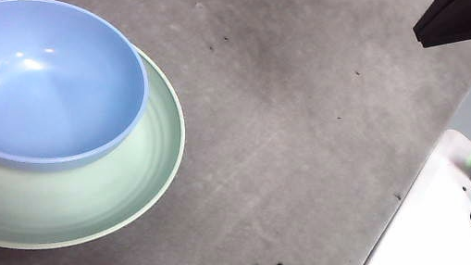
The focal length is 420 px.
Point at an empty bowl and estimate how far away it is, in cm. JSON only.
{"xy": [47, 79], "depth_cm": 30.6}
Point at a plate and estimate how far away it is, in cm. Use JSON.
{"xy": [87, 195], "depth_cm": 29.2}
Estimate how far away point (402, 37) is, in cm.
58.0
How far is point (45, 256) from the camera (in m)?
0.29
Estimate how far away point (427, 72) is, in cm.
56.7
